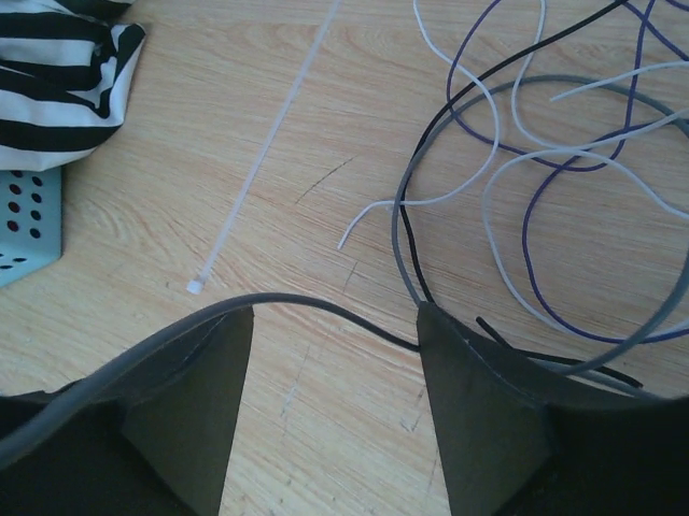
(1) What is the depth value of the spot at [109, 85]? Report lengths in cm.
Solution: 35.1
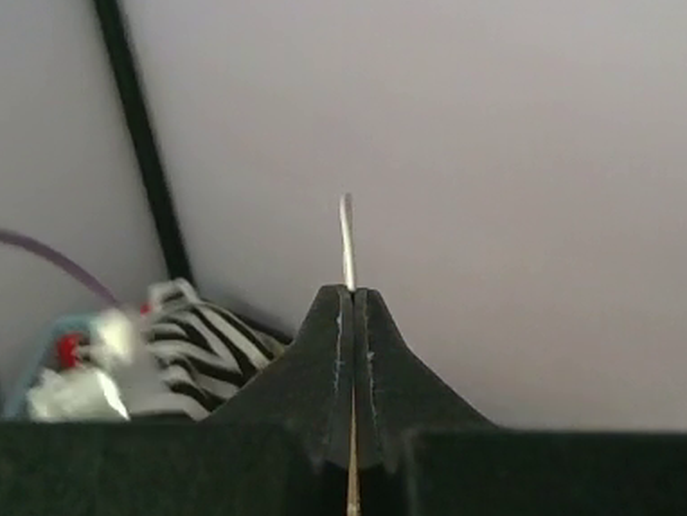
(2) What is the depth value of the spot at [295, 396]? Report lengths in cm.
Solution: 8.8
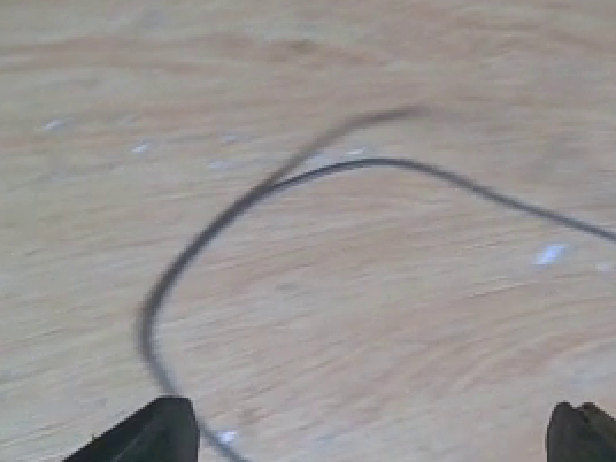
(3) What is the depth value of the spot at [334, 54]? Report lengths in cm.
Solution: 32.0
